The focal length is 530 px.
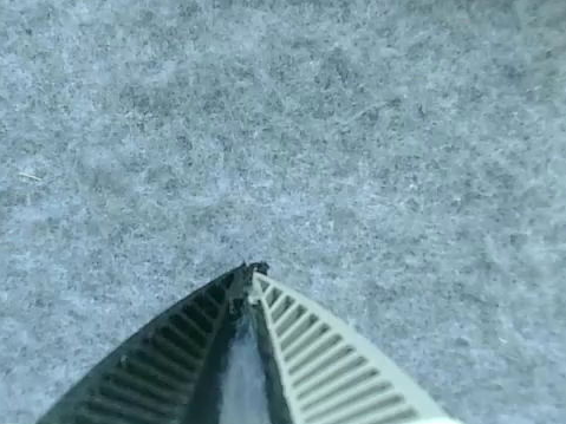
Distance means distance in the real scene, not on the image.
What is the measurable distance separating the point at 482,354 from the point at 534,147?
50mm

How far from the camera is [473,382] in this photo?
128 mm

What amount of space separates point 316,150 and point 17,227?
0.08m

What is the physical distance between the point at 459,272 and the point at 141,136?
0.09 metres

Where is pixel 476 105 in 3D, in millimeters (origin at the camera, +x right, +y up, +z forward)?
(46, 25, 129)

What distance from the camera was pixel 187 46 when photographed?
0.14 meters

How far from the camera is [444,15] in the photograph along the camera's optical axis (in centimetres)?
13.0

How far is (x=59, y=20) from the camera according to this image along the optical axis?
0.14m

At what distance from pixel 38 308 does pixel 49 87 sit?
0.06 metres

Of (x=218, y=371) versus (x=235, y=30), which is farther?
(x=235, y=30)

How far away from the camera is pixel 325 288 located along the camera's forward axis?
131 mm

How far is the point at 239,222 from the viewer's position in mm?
134

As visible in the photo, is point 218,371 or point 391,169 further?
point 391,169

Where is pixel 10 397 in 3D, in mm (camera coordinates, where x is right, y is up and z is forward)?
(-71, -48, 138)

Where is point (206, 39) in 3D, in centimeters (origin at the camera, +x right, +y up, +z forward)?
(-2.0, 4.4, 13.5)

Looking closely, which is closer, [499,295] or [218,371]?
[218,371]

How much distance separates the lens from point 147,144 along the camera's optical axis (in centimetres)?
13.6

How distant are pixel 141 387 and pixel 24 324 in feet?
0.21

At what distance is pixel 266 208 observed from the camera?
0.13m

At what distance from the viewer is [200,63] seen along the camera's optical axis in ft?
0.44

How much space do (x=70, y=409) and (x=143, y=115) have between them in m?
0.08
